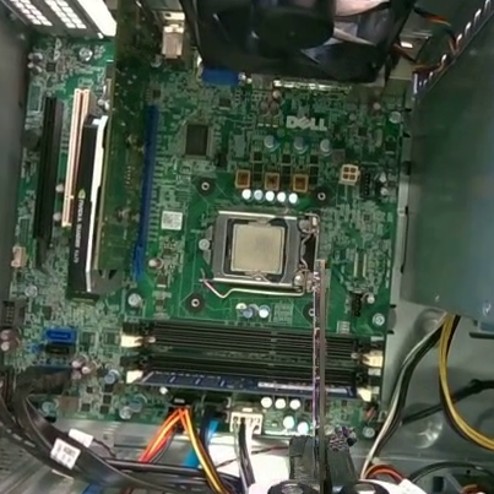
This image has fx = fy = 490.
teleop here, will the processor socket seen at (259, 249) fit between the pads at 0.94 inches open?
no
